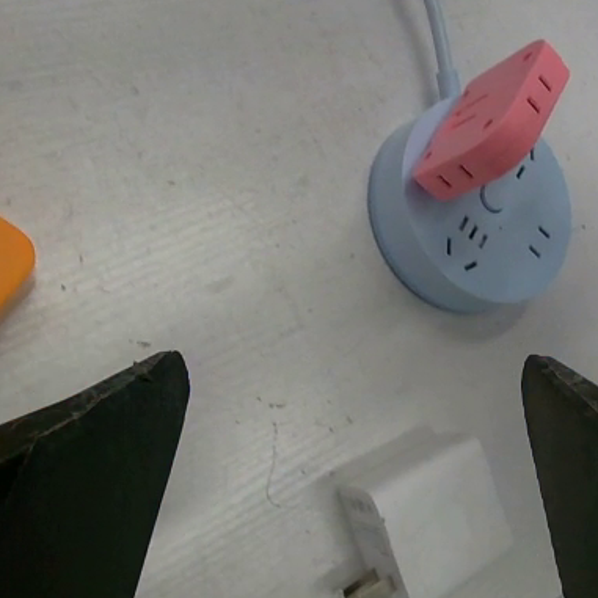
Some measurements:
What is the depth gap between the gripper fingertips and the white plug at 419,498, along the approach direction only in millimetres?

11 millimeters.

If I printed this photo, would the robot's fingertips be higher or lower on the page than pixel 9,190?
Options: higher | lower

lower

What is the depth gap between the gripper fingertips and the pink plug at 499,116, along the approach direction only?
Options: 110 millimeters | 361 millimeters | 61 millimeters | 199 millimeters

110 millimeters

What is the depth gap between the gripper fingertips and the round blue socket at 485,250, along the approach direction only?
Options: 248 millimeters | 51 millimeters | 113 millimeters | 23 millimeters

113 millimeters

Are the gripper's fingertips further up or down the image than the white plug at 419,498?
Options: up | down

up

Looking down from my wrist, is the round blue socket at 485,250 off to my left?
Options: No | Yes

No

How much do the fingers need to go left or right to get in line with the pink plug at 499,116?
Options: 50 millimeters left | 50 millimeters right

50 millimeters right

